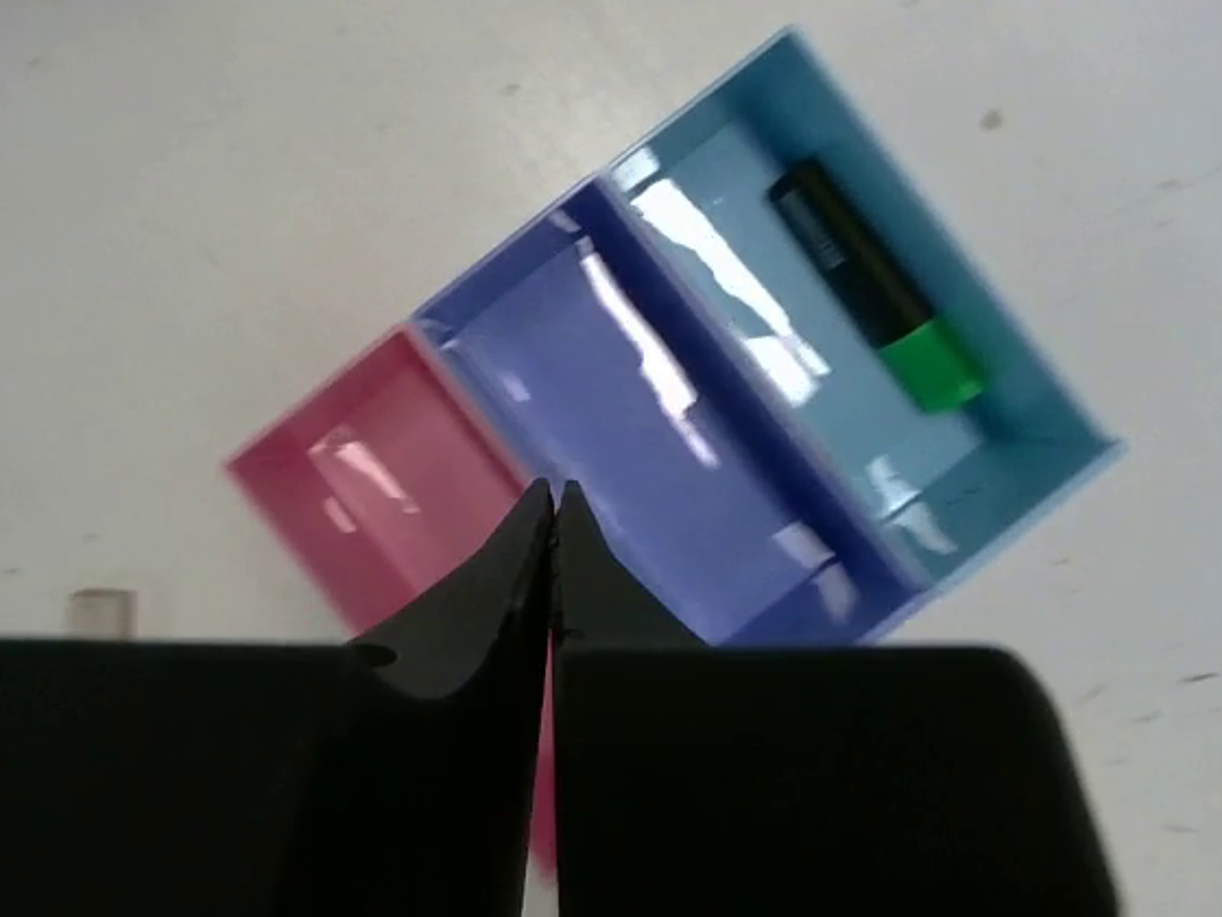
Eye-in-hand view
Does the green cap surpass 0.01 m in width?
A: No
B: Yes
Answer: B
